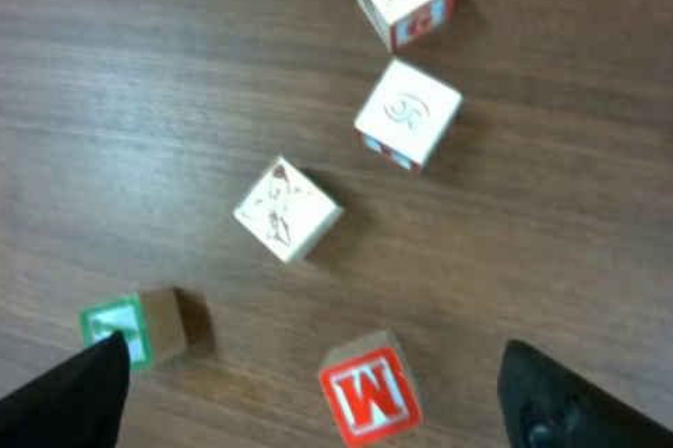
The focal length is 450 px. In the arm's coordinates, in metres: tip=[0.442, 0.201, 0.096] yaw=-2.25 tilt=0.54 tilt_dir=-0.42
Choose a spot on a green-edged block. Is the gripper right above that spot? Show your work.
Green-edged block: pixel (117, 316)
Spot straight below the gripper: (350, 298)
Offset right in the image ≈ -0.092 m
Offset up in the image ≈ -0.006 m
Image right, in the arm's axes = (cos(yaw), sin(yaw)) = (cos(-2.25), sin(-2.25)) = (-0.628, -0.778)
Image up, in the arm's axes = (-sin(yaw), cos(yaw)) = (0.778, -0.628)
Move = offset right × image right + offset up × image up = -0.092 × (-0.628, -0.778) + (-0.006) × (0.778, -0.628) = (0.053, 0.075) m
New position = tip + move = (0.442, 0.201) + (0.053, 0.075) = (0.495, 0.276) m
Distance to move = √(0.053² + 0.075²) = 0.092 m
Lined up (within 0.02 m)? 0.092 ≥ 0.02, so no
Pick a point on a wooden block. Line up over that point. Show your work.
Wooden block: pixel (369, 385)
Spot straight below the gripper: (350, 298)
Offset right in the image ≈ 0.009 m
Offset up in the image ≈ -0.027 m
Image right, in the arm's axes = (cos(yaw), sin(yaw)) = (cos(-2.25), sin(-2.25)) = (-0.628, -0.778)
Image up, in the arm's axes = (-sin(yaw), cos(yaw)) = (0.778, -0.628)
Move = offset right × image right + offset up × image up = 0.009 × (-0.628, -0.778) + (-0.027) × (0.778, -0.628) = (-0.027, 0.010) m
New position = tip + move = (0.442, 0.201) + (-0.027, 0.010) = (0.415, 0.211) m
Distance to move = √((-0.027)² + 0.010²) = 0.029 m
Lined up before the move (within 0.02 m)? 0.029 ≥ 0.02, so no
